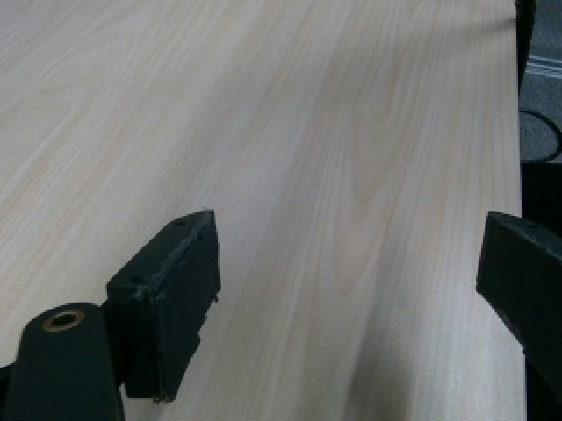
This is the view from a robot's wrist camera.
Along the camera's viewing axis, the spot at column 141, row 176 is 0.186 meters out.
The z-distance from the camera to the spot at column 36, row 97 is 0.218 meters.
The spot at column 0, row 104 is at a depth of 0.217 meters.
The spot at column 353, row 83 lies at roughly 0.210 meters from the camera.
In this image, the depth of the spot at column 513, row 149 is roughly 0.179 meters.
